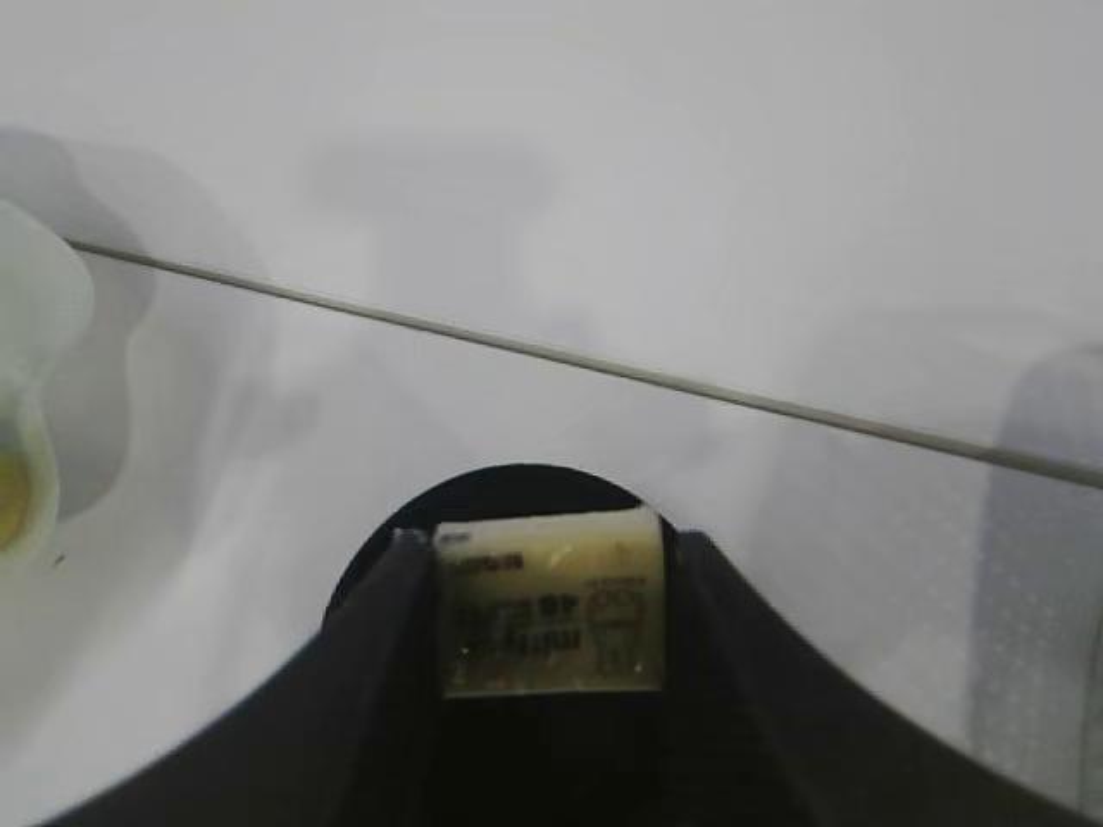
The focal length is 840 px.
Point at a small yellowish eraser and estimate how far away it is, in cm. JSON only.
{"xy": [554, 598], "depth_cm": 11.3}
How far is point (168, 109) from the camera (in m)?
0.357
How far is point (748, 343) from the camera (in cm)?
30.9
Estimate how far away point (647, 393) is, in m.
0.300
